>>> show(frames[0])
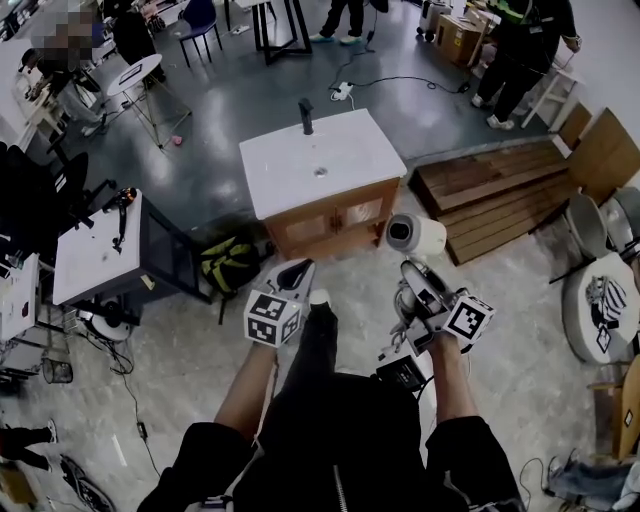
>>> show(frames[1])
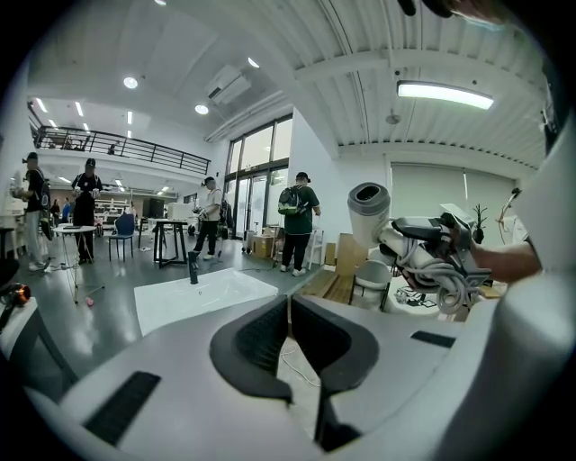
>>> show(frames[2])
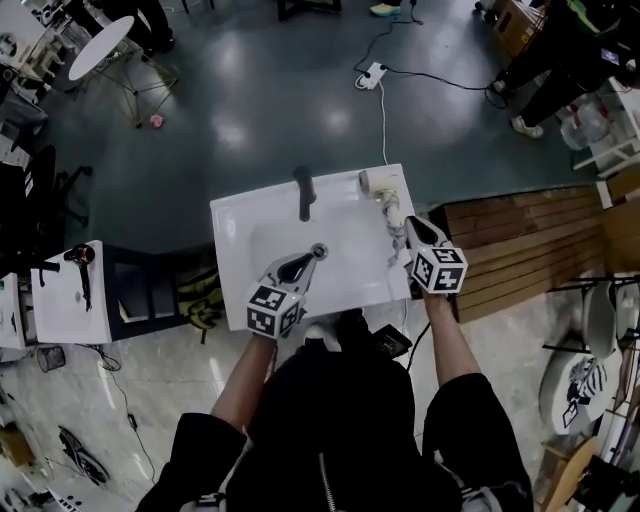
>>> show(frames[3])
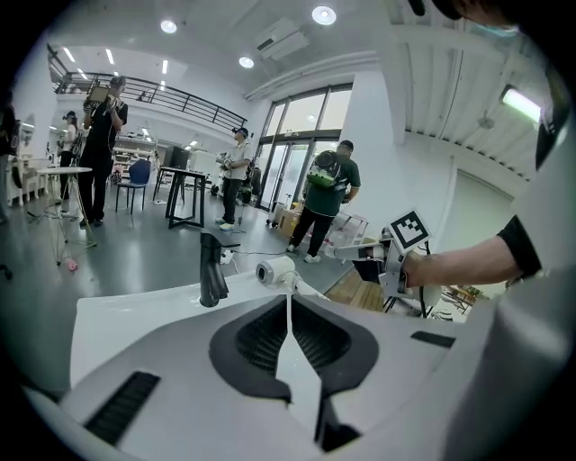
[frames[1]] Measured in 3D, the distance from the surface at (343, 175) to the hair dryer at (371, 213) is 2.92 m.
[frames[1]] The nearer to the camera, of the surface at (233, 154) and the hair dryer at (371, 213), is the hair dryer at (371, 213).
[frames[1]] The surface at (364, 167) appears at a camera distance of 2.40 m.
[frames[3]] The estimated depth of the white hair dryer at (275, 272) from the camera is 0.38 m.
